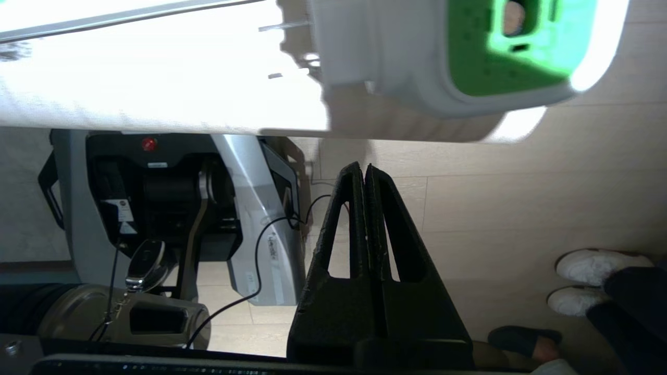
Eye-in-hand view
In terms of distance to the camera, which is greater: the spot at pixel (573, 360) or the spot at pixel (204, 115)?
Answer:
The spot at pixel (573, 360)
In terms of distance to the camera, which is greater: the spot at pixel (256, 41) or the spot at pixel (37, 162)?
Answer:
The spot at pixel (37, 162)
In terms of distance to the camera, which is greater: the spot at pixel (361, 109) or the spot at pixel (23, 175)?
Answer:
The spot at pixel (23, 175)
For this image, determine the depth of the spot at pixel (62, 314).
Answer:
0.371 metres
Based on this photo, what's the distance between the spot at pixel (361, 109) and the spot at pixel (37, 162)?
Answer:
1.265 metres
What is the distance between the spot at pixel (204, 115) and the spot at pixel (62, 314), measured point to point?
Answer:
0.350 metres
